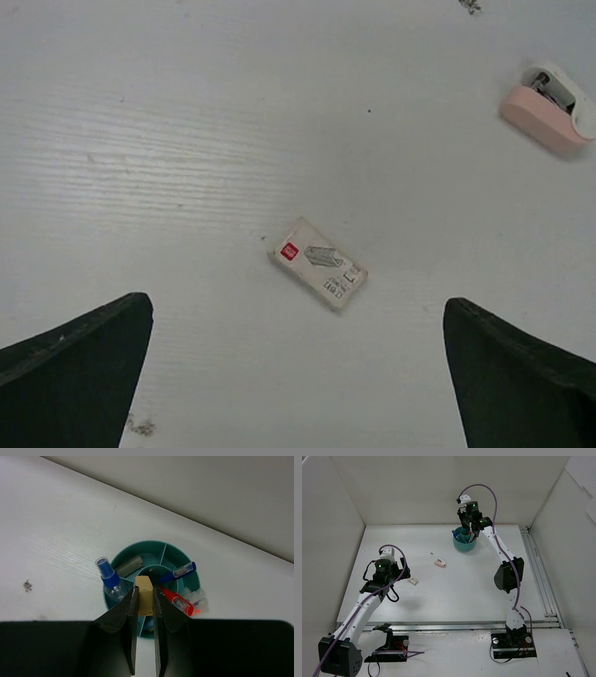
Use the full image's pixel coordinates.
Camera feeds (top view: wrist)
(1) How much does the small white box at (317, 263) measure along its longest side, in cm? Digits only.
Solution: 5.2
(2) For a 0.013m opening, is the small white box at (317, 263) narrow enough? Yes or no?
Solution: no
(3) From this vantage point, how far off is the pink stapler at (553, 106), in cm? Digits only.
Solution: 32.2
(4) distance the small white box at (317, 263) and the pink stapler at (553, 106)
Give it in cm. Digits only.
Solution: 19.2
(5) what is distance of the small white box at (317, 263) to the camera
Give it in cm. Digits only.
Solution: 28.9
